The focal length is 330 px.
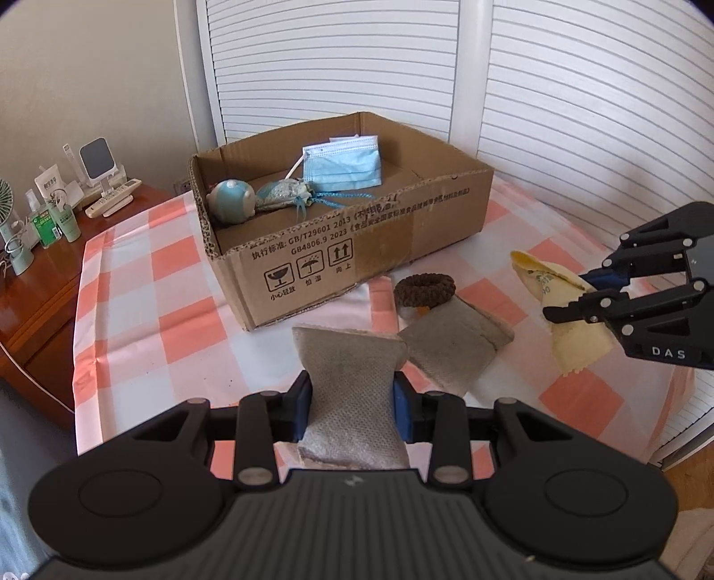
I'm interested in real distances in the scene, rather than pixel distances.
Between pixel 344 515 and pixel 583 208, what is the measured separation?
55.3 centimetres

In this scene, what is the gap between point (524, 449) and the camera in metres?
0.063

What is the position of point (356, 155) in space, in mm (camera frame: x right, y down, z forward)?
(3, -160, 346)

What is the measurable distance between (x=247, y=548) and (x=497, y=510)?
0.043 m

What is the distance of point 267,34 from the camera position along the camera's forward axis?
0.568 meters

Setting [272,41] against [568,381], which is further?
[272,41]

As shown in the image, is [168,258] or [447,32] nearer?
[168,258]

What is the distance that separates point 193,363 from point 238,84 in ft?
2.679

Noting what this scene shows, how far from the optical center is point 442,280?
0.255 meters

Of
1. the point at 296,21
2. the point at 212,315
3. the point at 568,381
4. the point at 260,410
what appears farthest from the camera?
the point at 296,21

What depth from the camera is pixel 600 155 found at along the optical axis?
355 mm

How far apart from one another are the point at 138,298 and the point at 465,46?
0.541 metres

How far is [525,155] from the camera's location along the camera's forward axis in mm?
435

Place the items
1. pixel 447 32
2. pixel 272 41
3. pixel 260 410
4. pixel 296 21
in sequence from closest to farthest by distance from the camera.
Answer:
pixel 260 410, pixel 447 32, pixel 296 21, pixel 272 41

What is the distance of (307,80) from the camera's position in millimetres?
610

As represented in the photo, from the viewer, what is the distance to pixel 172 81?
2.291ft

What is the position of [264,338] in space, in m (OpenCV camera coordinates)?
(-0.069, 0.030, 0.250)

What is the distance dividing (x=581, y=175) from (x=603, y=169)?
4.0cm

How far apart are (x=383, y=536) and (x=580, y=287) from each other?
0.646ft

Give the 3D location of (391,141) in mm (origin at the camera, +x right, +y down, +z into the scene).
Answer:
(49, -208, 402)

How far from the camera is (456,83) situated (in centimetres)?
41.9

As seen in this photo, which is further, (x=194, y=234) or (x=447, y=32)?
(x=447, y=32)

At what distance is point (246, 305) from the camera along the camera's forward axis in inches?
9.05
